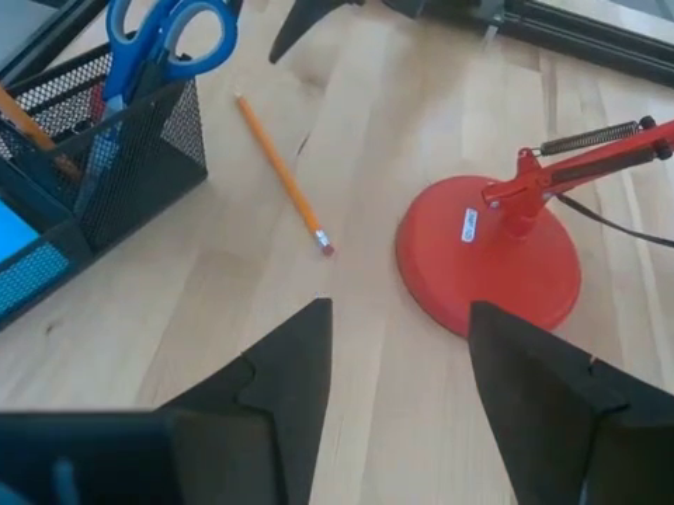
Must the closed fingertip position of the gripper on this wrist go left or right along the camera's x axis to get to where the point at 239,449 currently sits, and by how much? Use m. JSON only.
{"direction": "left", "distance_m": 0.028}

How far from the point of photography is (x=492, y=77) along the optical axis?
0.515 metres

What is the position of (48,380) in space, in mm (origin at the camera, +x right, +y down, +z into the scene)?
(-164, 73, 271)

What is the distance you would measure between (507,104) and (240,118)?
0.286 metres

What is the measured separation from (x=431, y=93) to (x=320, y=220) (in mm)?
214

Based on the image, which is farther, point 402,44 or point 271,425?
point 402,44

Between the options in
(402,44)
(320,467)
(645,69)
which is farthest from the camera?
(645,69)

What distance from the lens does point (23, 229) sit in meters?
0.312

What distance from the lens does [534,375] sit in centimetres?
7.3

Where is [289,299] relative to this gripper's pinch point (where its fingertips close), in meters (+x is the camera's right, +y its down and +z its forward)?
(-0.049, 0.014, 0.216)

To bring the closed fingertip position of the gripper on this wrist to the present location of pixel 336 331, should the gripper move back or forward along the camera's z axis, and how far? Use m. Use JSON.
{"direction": "forward", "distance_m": 0.208}

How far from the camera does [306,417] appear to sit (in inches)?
3.30

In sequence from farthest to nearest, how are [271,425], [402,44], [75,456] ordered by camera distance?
[402,44]
[271,425]
[75,456]

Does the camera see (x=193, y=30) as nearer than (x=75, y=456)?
No

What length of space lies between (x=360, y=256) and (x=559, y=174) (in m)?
0.151

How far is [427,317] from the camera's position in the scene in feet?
1.091

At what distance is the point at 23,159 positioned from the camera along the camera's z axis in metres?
0.283

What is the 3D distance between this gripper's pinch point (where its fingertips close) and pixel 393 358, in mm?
212

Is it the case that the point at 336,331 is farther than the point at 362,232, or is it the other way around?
the point at 362,232

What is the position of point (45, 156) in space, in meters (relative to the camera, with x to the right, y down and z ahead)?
(-0.156, -0.052, 0.255)

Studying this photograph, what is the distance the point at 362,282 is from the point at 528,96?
1.072ft

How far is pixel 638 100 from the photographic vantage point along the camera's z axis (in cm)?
54.7

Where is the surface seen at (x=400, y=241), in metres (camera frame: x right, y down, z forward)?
(0.049, -0.008, 0.352)

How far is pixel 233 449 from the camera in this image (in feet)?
0.164

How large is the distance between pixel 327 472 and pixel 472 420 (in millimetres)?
100

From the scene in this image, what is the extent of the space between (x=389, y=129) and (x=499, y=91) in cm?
15.9

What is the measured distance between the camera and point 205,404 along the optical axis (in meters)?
0.063
